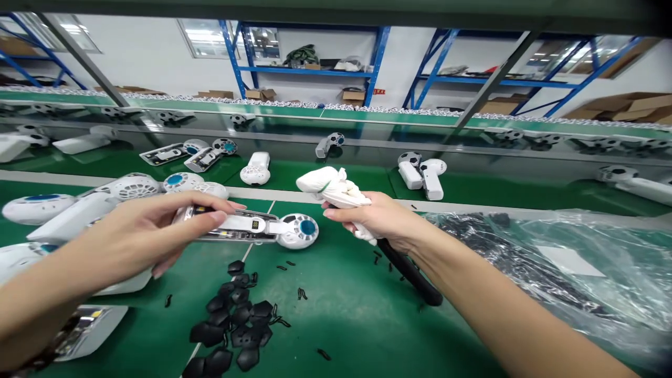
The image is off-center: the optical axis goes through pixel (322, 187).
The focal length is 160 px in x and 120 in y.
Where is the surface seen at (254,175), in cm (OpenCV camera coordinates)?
(-15.4, -3.7, 36.8)

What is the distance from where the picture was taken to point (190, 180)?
1.054 feet

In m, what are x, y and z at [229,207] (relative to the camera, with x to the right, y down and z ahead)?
(-0.090, 0.025, 0.158)

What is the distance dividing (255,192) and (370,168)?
333mm

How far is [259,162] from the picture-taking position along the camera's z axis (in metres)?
0.416

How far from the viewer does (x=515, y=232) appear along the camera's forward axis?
29.6 centimetres

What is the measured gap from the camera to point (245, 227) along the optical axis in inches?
7.04

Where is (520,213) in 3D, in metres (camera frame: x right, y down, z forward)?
(0.416, 0.072, 0.341)

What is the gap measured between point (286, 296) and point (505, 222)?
434mm

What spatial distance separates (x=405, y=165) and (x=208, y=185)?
0.459 metres

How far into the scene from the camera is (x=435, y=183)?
1.210 feet

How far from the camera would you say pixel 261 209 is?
1.171ft

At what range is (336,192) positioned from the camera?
7.46 inches

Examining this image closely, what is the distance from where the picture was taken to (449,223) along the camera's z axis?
30.7 cm

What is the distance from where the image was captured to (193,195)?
14.2 cm

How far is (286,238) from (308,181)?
11.1 centimetres
